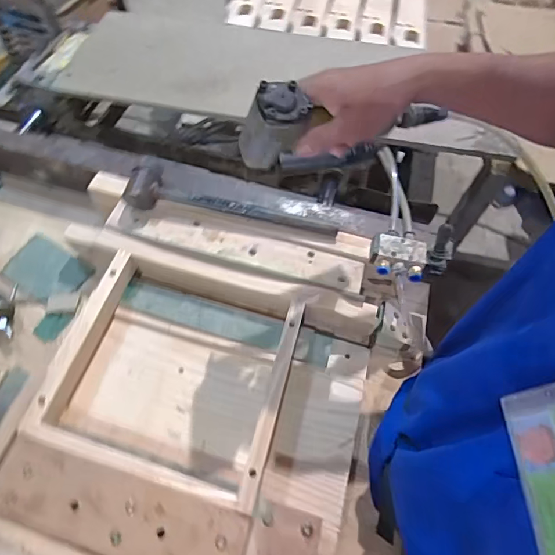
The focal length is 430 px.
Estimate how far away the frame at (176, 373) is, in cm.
58.0
